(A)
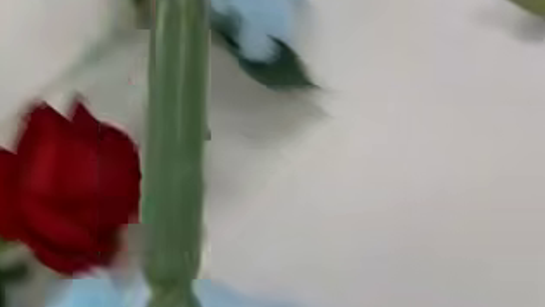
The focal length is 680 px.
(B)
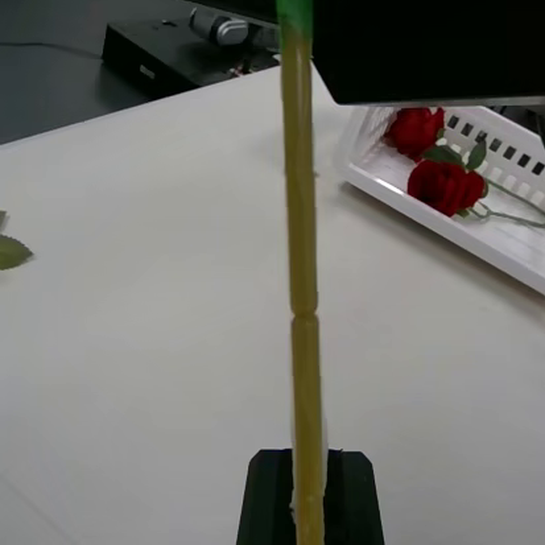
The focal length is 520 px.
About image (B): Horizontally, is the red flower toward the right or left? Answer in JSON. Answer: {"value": "right"}
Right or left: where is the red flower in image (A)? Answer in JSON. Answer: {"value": "left"}
